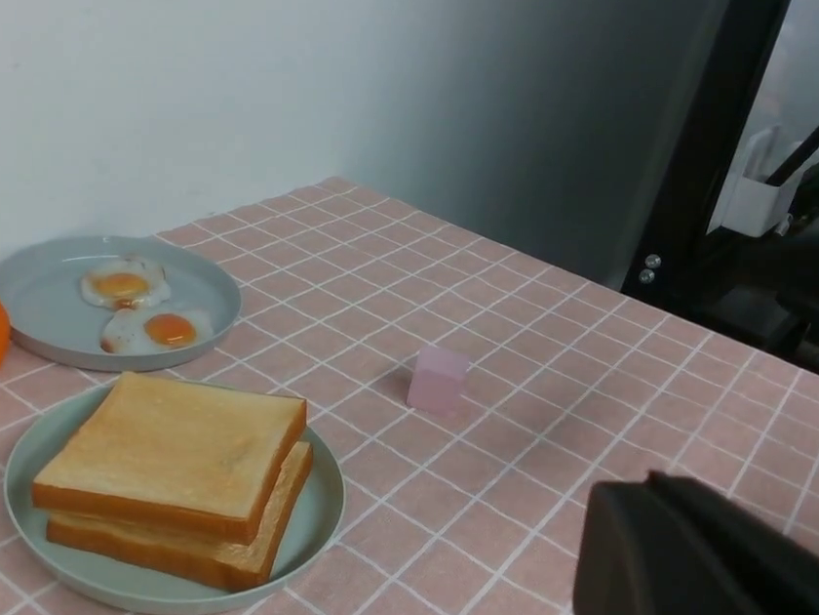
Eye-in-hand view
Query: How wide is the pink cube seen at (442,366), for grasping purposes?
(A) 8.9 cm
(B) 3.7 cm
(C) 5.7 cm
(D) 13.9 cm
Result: B
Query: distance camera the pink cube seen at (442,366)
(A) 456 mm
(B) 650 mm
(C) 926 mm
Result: B
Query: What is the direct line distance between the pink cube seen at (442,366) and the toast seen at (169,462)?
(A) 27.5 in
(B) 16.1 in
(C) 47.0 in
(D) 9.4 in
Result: D
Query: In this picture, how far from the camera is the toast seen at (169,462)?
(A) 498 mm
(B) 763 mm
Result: A
